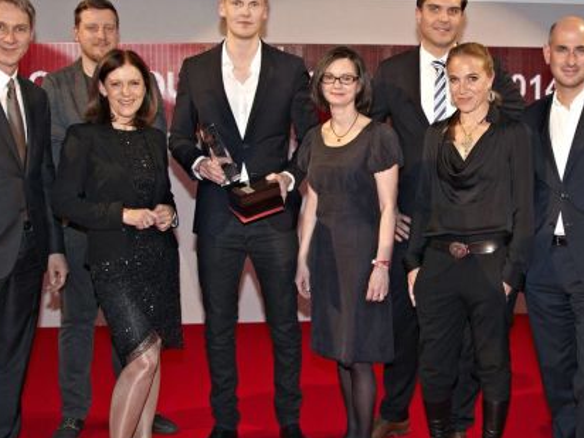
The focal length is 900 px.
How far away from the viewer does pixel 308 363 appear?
227 inches

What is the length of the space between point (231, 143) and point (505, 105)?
121 centimetres

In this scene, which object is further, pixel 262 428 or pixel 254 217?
pixel 262 428

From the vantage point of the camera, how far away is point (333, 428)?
14.8 ft

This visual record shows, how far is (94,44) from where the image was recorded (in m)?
4.53

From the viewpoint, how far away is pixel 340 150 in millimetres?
3650

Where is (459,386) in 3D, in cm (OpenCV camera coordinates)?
(76, 76, 404)

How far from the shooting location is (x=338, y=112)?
3.68 meters

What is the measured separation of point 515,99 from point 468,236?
0.86m

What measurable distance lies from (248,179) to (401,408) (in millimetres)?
1368

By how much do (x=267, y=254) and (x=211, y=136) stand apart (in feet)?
1.97

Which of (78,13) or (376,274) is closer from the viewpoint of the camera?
(376,274)

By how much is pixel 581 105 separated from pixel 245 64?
1497mm

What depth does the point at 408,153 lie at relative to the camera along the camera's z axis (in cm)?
400

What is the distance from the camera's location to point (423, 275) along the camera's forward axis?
347cm

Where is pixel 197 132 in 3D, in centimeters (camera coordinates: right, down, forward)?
(-42, -39, 411)

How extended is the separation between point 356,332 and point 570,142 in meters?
1.13

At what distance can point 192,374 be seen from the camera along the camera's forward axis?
18.2 feet

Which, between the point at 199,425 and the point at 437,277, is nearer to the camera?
the point at 437,277

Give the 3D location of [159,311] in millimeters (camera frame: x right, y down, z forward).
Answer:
(-522, 364, 3582)

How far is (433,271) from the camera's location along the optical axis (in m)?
3.43
